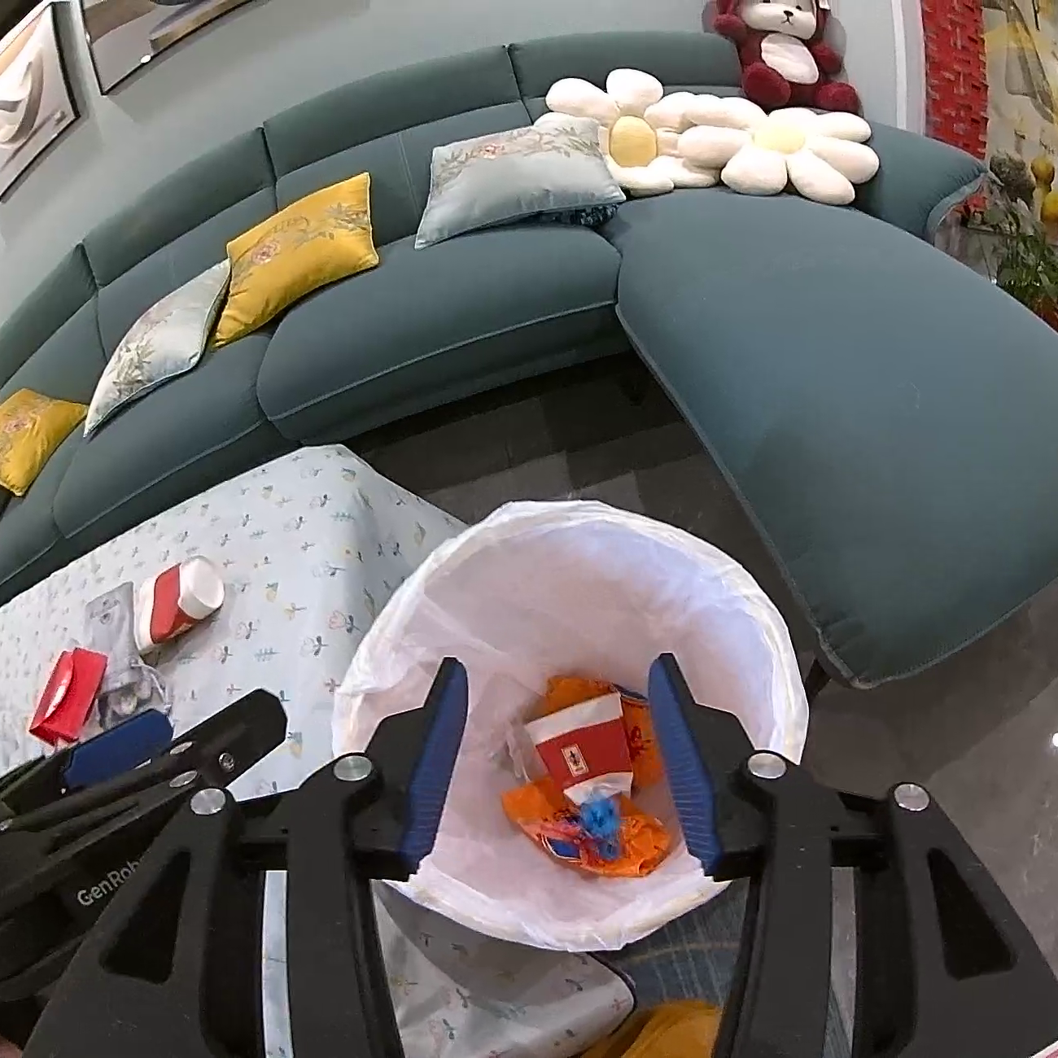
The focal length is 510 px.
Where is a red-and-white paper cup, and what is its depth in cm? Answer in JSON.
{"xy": [181, 596], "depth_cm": 32.7}
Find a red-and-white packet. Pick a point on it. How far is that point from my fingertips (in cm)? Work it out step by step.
Where the fingertips would meet: at (561, 686), depth ~ 12.9 cm
Red-and-white packet: at (583, 751), depth ~ 39.3 cm
Forward = object depth - fingertip depth = 39.3 - 12.9 = 26.4 cm
Right of the fingertips ~ 2.1 cm
Down from the fingertips ~ 13.2 cm
Distance = sqrt(forward**2 + right**2 + down**2) = sqrt(26.4**2 + 2.1**2 + 13.2**2) = 29.6 cm
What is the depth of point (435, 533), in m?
0.513
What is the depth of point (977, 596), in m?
0.345
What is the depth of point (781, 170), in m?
0.829
